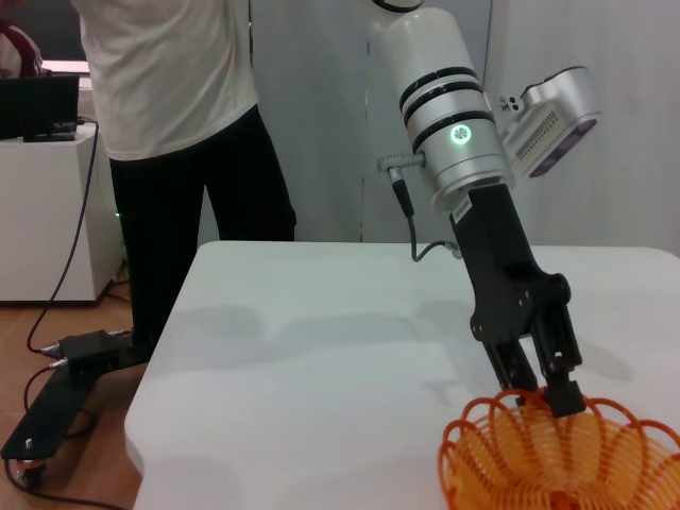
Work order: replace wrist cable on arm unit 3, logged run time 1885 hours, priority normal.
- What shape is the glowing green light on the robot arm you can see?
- The glowing green light is round.
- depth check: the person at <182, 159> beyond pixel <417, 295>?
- Yep.
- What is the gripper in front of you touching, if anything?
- The rim of an orange basket
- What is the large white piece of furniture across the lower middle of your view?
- A white table
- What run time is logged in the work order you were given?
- 1885 hours
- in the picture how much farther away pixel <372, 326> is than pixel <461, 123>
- My estimate is 149 mm.
